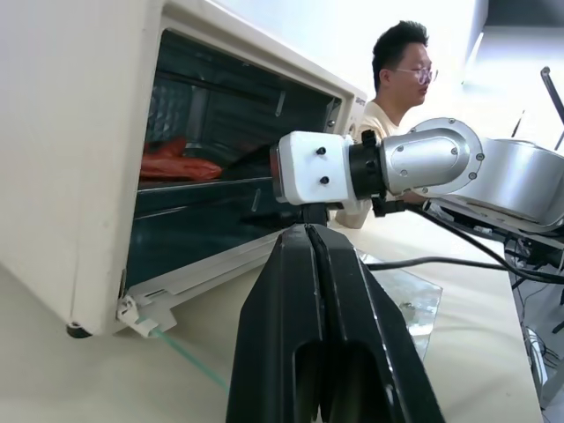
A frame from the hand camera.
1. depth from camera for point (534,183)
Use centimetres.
It's about 24.4 cm away.
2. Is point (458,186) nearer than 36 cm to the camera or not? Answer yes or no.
yes
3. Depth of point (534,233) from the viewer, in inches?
About 10.4 in.
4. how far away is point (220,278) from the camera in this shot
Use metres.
Estimated at 0.249 m.
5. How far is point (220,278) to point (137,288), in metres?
It comes to 0.064 m.
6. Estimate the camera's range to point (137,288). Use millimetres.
Its depth is about 199 mm.
